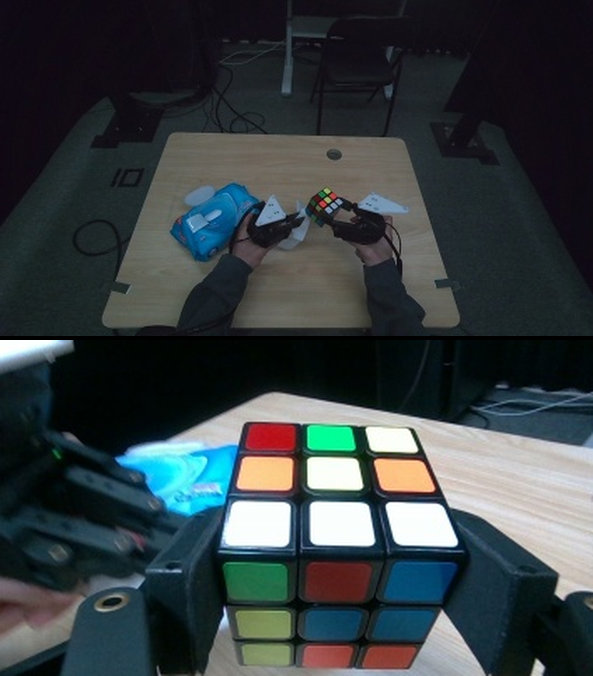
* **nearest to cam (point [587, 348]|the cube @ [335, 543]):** the cube @ [335, 543]
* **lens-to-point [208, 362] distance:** 38.6 inches
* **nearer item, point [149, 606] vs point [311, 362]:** point [149, 606]
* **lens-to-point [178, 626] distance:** 2.6 inches
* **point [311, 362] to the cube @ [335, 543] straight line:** 54.6 inches
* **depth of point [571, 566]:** 10.1 inches
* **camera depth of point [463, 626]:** 3.2 inches
